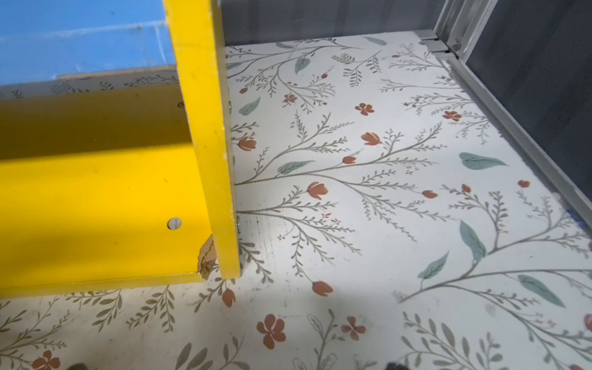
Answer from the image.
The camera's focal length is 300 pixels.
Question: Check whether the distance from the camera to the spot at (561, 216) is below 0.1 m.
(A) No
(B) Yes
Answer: A

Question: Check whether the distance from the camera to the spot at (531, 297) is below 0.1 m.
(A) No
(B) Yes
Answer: A

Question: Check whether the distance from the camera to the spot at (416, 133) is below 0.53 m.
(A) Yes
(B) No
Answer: A

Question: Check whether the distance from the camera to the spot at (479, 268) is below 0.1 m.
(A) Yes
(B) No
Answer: B

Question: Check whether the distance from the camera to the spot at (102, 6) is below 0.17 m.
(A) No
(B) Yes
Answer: B

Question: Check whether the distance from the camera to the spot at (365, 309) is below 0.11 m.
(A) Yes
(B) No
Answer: B

